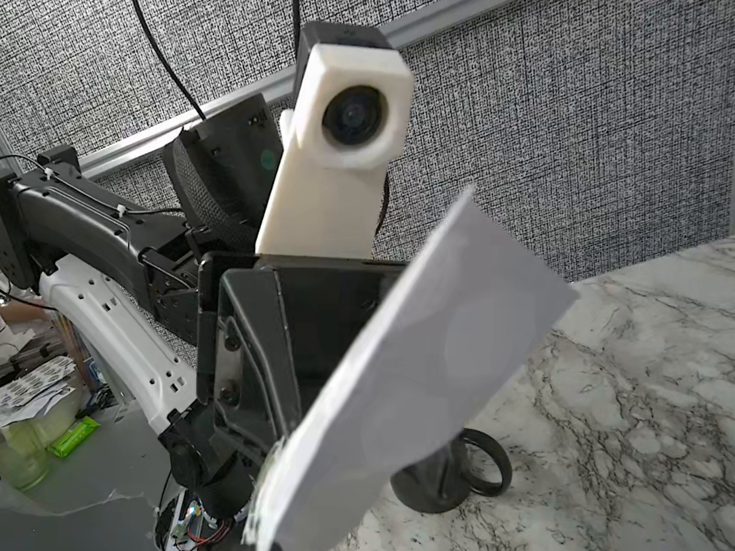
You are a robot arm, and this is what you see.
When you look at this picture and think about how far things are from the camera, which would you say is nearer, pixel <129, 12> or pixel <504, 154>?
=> Pixel <129, 12>.
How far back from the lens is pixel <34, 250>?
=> 37.8 centimetres.
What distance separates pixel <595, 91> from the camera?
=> 77.1 centimetres.
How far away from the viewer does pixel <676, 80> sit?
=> 78.2 centimetres.
